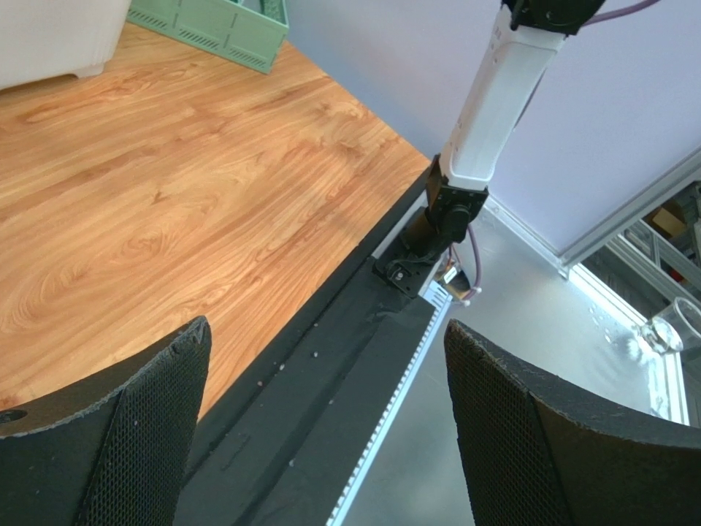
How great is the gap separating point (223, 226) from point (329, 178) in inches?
8.71

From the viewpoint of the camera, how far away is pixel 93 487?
2.85 inches

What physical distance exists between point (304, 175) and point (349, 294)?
204 millimetres

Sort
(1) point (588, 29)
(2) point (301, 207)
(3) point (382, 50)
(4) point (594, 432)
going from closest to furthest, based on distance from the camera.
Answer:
1. (4) point (594, 432)
2. (2) point (301, 207)
3. (1) point (588, 29)
4. (3) point (382, 50)

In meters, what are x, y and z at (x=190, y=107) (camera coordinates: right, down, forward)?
(-0.222, -0.216, 0.650)

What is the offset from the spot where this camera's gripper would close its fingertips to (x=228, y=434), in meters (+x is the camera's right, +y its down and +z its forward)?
(-0.101, 0.131, 0.263)

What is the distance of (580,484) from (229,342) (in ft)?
1.412

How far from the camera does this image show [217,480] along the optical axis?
383 millimetres

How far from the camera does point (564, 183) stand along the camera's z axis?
86.9 centimetres

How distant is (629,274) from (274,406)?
118.39 inches

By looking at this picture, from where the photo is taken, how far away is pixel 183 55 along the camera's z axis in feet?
2.347

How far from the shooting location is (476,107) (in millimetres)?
514

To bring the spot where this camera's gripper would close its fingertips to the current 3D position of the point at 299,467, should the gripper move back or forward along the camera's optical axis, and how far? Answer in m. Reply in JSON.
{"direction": "forward", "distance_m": 0.276}

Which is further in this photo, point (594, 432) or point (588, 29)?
point (588, 29)

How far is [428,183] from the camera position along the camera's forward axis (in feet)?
2.028

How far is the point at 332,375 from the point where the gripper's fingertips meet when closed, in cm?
37.0

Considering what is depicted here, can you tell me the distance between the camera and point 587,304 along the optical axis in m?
0.886

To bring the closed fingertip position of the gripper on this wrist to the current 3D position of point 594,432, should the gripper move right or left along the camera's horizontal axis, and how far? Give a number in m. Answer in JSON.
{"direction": "right", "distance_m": 0.041}

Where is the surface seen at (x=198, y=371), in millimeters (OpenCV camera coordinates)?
(-43, 31, 131)

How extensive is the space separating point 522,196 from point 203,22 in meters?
0.635

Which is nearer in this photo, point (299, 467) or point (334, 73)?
point (299, 467)

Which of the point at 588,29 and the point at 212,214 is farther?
the point at 588,29

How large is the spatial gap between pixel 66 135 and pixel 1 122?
62 mm

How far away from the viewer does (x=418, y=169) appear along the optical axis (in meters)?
0.871

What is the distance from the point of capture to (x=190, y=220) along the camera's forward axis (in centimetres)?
53.4

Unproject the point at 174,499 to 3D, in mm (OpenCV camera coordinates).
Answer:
(-43, 58, 113)

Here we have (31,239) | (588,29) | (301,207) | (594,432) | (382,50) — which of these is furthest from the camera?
(382,50)
